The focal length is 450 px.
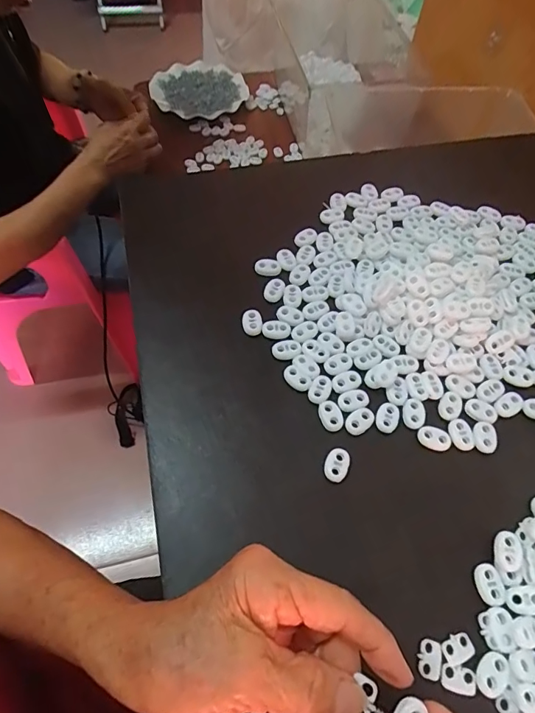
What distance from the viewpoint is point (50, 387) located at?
1.196m

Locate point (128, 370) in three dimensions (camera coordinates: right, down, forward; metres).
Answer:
(-0.366, 0.038, 1.175)

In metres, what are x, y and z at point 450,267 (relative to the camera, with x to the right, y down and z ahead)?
(0.153, -0.074, 0.372)

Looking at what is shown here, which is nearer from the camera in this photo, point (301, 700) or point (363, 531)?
point (301, 700)

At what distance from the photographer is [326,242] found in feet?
1.310

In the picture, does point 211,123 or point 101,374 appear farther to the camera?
point 101,374

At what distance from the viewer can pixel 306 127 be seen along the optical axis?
78.2 cm

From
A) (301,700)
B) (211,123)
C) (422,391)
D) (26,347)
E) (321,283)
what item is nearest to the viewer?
(301,700)

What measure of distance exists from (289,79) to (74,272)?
23.40 inches

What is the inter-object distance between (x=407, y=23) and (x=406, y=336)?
1.086 meters

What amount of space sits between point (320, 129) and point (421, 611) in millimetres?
782

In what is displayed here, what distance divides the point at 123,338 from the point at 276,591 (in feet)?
3.087

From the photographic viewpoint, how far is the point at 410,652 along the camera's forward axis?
0.249 metres

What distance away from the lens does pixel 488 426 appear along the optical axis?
317 millimetres

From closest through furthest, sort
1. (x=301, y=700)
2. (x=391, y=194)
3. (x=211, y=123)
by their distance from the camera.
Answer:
(x=301, y=700) < (x=391, y=194) < (x=211, y=123)

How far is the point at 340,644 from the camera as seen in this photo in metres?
0.209

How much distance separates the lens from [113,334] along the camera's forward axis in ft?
3.383

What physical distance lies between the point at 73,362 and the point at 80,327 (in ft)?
0.506

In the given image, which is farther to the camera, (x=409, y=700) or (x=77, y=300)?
(x=77, y=300)

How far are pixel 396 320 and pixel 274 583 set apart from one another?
8.91 inches

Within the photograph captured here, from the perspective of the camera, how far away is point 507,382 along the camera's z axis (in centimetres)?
33.6

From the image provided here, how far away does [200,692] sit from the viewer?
0.583 feet

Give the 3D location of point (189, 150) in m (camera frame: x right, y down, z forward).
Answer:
(-0.139, -0.365, 0.791)
